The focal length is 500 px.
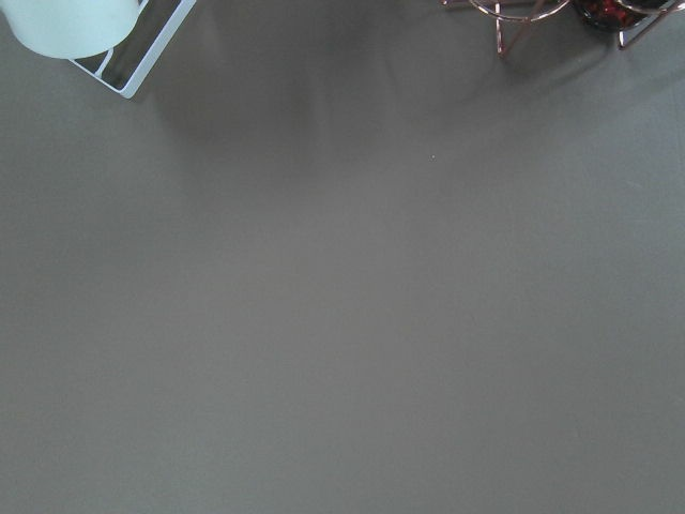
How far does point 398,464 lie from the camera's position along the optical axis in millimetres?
376

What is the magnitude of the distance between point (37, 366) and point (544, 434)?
0.39 metres

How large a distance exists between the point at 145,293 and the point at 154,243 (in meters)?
0.04

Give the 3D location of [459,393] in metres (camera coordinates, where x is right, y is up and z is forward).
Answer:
(0.088, -0.100, 0.374)

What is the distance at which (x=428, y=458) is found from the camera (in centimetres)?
37.4

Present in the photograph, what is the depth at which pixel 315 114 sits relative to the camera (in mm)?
383

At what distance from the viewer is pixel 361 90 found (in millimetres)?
382

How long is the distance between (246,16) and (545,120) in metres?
0.24

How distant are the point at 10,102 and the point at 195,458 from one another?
1.047ft

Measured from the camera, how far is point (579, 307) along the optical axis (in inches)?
14.58

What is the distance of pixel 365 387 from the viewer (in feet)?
1.24

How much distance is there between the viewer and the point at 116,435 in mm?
388

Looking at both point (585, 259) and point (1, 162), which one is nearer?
point (585, 259)

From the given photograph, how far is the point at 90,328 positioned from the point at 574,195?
38.5cm

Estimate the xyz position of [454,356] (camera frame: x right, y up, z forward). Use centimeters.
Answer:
(8.4, -7.2, 37.5)

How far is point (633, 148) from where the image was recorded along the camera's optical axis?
0.37 metres

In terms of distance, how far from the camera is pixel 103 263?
0.39 m

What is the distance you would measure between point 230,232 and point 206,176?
0.05 meters

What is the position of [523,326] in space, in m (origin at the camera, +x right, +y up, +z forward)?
(0.135, -0.049, 0.372)
